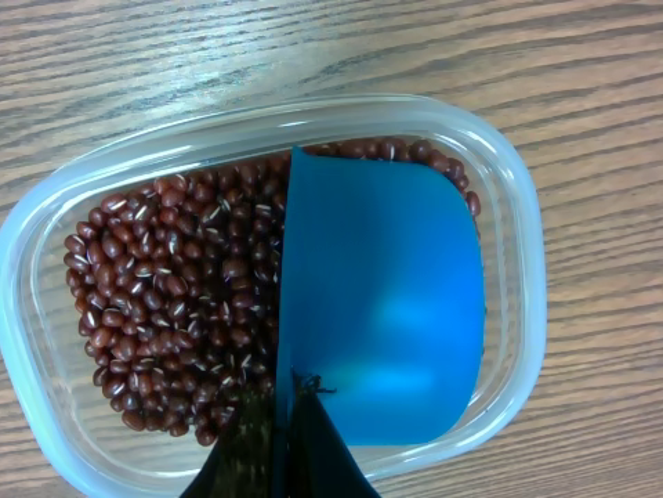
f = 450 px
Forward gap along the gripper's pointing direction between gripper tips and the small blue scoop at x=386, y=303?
The small blue scoop at x=386, y=303: 1.9 cm.
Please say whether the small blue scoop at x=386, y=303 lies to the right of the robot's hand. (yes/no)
yes
